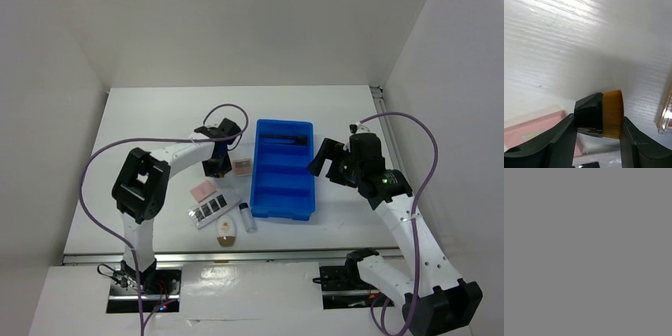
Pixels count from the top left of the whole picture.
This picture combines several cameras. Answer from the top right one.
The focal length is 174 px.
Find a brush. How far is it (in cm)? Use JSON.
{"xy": [611, 113], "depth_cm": 13.6}
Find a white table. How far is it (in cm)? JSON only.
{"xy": [552, 44], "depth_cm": 14.0}
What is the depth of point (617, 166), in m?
0.199
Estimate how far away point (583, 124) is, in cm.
14.0
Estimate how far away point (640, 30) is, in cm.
13.2
